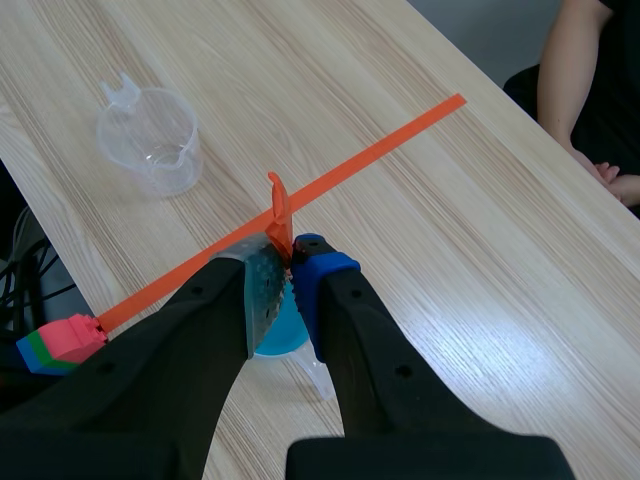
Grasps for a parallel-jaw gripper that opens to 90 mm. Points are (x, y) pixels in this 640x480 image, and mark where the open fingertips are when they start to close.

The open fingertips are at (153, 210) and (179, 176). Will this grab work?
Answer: No

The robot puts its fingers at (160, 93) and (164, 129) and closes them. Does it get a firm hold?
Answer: Yes

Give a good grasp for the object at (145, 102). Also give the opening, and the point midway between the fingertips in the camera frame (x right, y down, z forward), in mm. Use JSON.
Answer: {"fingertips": [[173, 143], [208, 106]], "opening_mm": 58, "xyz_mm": [-143, -120, 412]}

